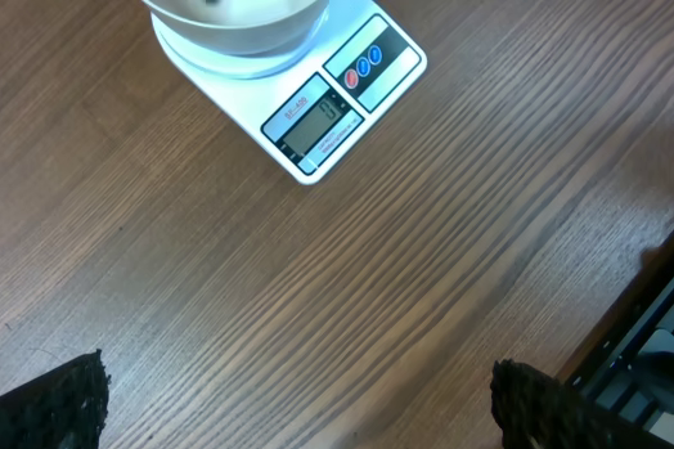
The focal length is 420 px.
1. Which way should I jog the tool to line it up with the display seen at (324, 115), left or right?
Right
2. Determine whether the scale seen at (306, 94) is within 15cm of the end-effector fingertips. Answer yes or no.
No
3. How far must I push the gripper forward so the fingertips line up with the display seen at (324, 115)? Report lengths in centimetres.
26cm
